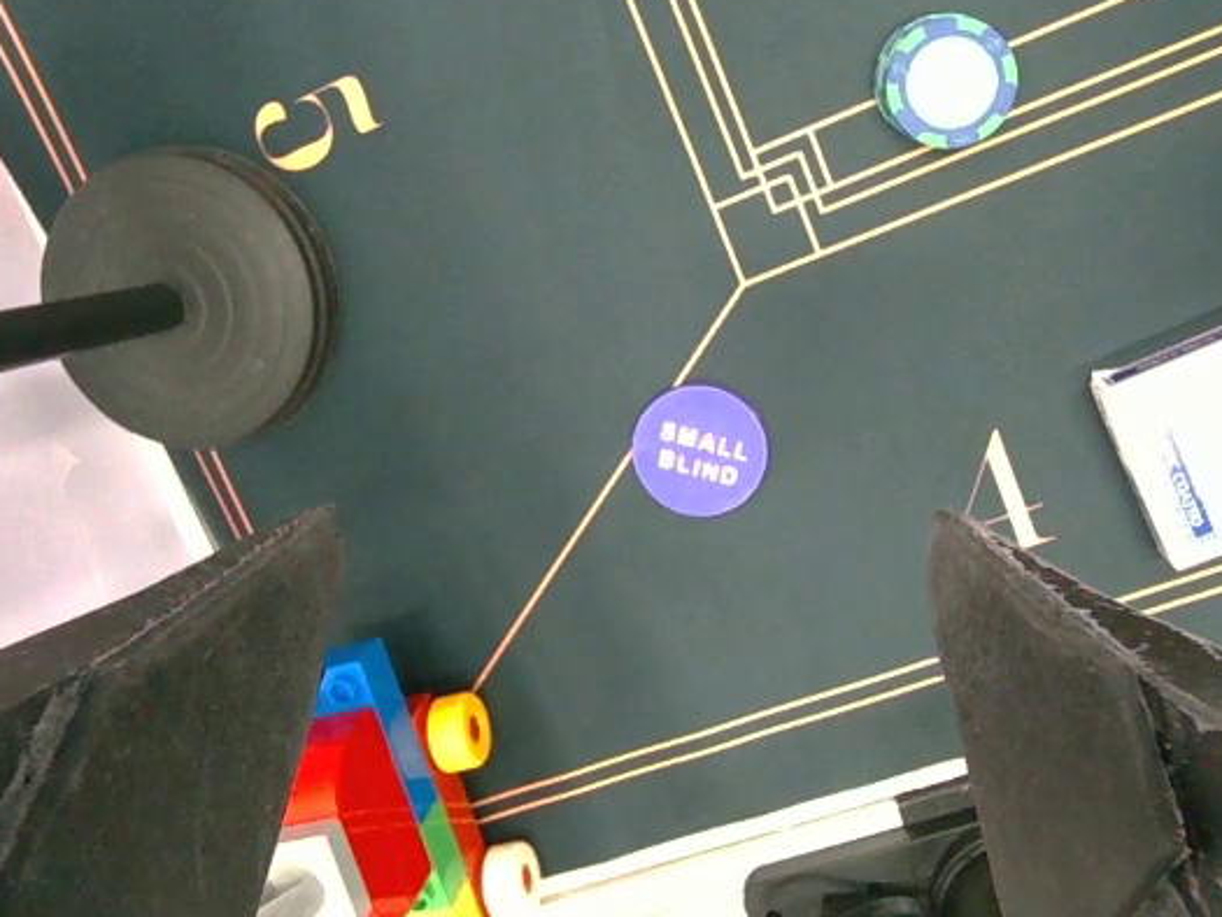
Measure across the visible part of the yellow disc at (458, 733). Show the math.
Physical size ≈ 2.8 cm
Edge pixels: (458, 694), (458, 773)
Size in the image = 773 − 694 = 79 px
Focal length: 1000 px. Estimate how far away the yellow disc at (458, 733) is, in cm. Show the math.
Depth = focal length × physical size ÷ size in the image = 1000 × 2.8 ÷ 79 = 35.4 cm
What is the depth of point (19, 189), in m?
0.37
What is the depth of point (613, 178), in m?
0.34
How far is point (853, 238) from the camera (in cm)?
33.5
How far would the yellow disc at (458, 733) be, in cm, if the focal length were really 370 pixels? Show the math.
Depth = focal length × physical size ÷ size in the image = 370 × 2.8 ÷ 79 = 13.1 cm
